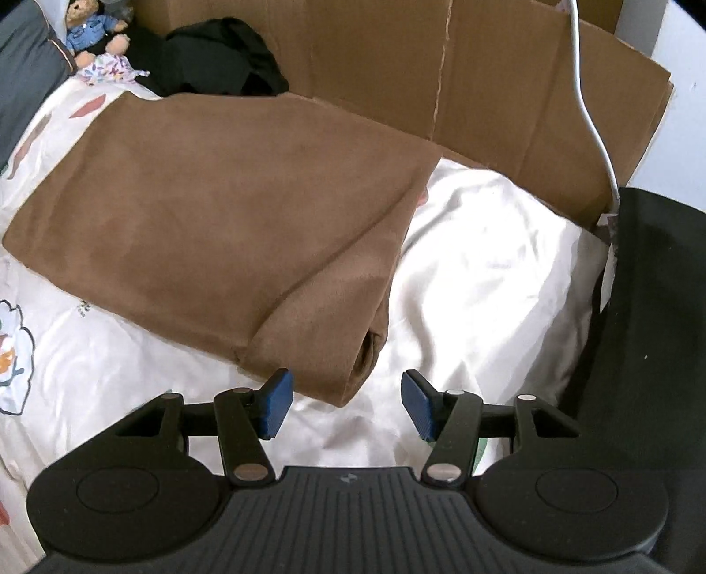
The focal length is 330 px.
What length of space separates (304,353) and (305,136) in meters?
0.257

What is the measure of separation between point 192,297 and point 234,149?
19.6cm

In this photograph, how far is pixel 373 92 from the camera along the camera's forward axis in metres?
0.381

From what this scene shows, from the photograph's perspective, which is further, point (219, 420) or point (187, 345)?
point (187, 345)

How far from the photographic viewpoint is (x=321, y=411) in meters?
0.197

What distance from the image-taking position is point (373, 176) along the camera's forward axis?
0.289 metres

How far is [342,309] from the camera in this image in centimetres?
21.6

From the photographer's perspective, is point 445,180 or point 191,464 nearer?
point 191,464

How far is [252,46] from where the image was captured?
411mm

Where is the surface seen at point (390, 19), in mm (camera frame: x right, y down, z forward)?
(43, -328, 278)

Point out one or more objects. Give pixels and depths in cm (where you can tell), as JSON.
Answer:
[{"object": "flowered cloth", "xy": [110, 68]}, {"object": "teddy bear", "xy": [95, 26]}, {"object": "white cable", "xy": [577, 68]}, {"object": "black garment", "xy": [220, 57], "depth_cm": 39.1}]

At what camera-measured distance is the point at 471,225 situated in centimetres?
27.3

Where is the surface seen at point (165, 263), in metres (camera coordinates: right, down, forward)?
(-0.163, -0.032, 0.252)

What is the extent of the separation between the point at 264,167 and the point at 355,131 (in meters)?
0.112

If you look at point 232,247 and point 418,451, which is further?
point 232,247

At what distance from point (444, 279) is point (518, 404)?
17.3cm

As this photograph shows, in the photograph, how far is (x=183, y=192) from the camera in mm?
299

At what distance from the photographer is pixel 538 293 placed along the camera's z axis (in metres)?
0.248
